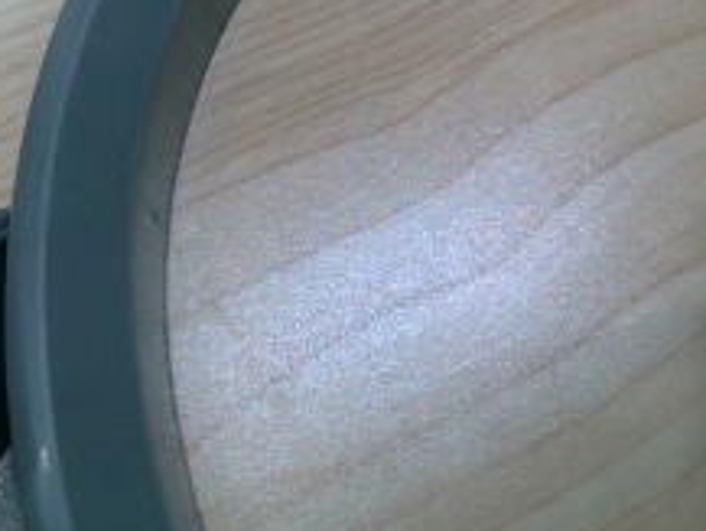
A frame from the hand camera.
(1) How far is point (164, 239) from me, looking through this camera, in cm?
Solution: The depth is 9.9 centimetres.
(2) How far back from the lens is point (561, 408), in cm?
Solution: The depth is 9.3 centimetres.
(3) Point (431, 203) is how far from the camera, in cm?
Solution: It's 10.4 centimetres away.
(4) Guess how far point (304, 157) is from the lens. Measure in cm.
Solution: Point (304, 157) sits about 10.7 centimetres away.
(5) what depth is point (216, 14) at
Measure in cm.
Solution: About 10.8 centimetres.
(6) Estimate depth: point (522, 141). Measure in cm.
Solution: Looks like 10.8 centimetres.
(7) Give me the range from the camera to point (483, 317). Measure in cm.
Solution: It's 9.8 centimetres away.
